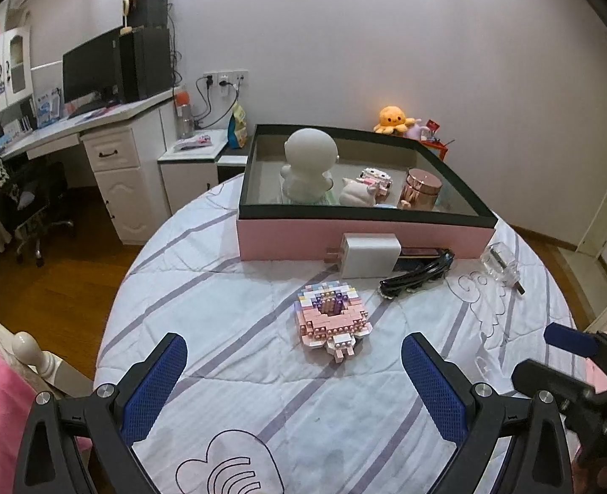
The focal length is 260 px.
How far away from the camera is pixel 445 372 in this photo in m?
0.074

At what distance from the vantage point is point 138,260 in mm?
223

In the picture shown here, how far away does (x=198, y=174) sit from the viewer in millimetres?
1098

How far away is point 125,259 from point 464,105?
2.060 m

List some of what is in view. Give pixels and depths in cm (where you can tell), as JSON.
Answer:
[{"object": "black cable", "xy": [417, 277]}, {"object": "pink brick model", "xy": [331, 320], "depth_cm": 17.0}, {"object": "monitor", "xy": [91, 72]}, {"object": "white figurine", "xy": [309, 163], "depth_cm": 21.7}, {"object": "white charger", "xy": [367, 255], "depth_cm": 21.5}, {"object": "copper jar", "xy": [420, 188], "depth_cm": 27.6}]

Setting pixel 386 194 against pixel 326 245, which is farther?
pixel 386 194

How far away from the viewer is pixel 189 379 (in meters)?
0.144

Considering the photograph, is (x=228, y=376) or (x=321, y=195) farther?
(x=321, y=195)

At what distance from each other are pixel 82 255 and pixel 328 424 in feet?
5.299

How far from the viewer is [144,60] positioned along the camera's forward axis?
0.779 m

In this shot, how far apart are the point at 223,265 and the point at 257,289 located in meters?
0.041

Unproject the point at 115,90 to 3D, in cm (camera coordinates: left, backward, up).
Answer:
(103.0, -96.8, 90.0)

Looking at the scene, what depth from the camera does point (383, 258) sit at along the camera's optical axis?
0.220m

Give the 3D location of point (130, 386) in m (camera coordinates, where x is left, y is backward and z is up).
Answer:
(0.056, -0.061, -0.045)

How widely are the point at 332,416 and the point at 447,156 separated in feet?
5.393

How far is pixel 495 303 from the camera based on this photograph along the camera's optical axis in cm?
21.8

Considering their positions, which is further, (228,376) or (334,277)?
(334,277)

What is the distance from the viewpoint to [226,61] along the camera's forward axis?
3.460 feet
